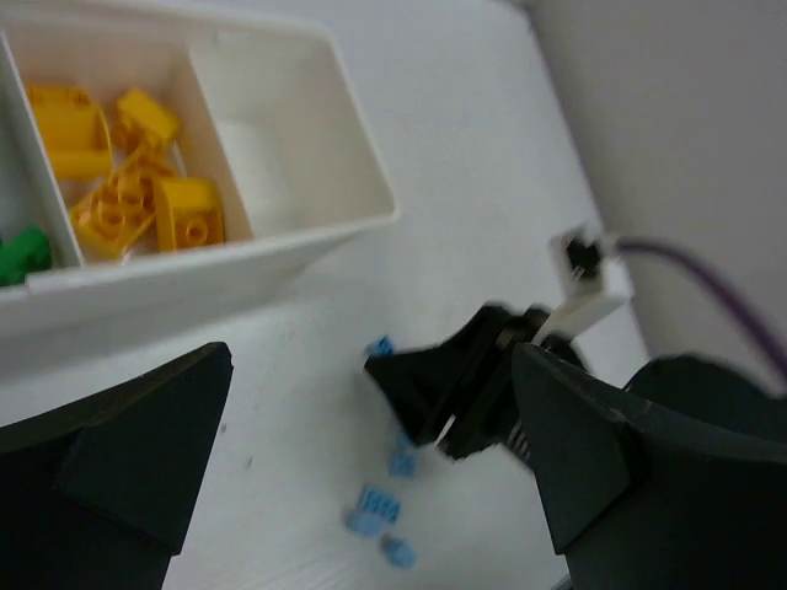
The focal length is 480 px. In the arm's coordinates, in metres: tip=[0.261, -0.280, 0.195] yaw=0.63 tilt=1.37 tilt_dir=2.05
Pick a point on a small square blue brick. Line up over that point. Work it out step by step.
Small square blue brick: pixel (400, 461)
Going straight down, the gripper lands at: (205, 434)
Gap right in the picture ≈ 0.139 m
Gap up in the picture ≈ -0.008 m
Picture right, in the arm's axes = (cos(yaw), sin(yaw)) = (cos(0.63), sin(0.63)) = (0.808, 0.589)
Picture up, in the arm's axes = (-sin(yaw), cos(yaw)) = (-0.589, 0.808)
Move = gap right * picture right + gap up * picture up = 0.139 * (0.808, 0.589) + (-0.008) * (-0.589, 0.808) = (0.117, 0.075) m
New position = tip + move = (0.261, -0.280) + (0.117, 0.075) = (0.378, -0.205) m
Distance to move = sqrt(0.117^2 + 0.075^2) = 0.139 m
Lined up to begin with (within 0.02 m)? 0.139 >= 0.02, so no
